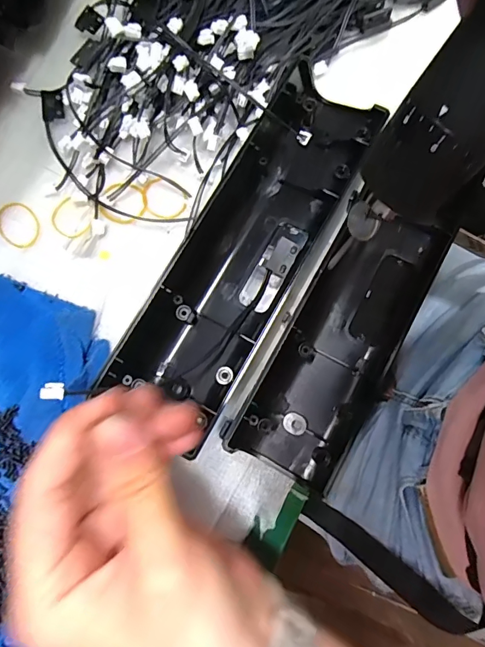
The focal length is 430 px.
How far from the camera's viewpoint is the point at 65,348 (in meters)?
0.27

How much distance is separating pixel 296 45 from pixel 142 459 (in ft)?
0.92

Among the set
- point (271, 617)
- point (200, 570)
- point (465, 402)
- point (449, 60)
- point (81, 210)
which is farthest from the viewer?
point (465, 402)

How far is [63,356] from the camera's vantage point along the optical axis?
0.27m

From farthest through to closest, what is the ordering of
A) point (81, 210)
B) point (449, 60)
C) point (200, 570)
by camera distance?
1. point (81, 210)
2. point (200, 570)
3. point (449, 60)

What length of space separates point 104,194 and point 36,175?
0.05 m

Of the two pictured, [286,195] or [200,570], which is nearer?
[200,570]

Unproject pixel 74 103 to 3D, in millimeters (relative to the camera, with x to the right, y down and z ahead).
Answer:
(-114, -150, 295)

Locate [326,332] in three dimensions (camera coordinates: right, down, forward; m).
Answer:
(0.055, 0.006, 0.275)

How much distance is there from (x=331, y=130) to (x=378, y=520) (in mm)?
379

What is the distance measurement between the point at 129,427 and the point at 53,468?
0.090 feet

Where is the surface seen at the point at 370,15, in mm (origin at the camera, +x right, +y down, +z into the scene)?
(91, -217, 291)

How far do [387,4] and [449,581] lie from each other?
1.536 ft

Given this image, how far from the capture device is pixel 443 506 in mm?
359

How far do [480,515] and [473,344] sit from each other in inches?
7.54

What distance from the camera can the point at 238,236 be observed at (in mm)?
288

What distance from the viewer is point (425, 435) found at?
40.2 cm

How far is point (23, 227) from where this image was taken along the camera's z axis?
290 mm

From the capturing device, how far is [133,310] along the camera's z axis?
28.8cm

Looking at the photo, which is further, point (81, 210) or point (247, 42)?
point (81, 210)

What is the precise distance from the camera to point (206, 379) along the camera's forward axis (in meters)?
0.27

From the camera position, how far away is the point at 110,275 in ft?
0.96
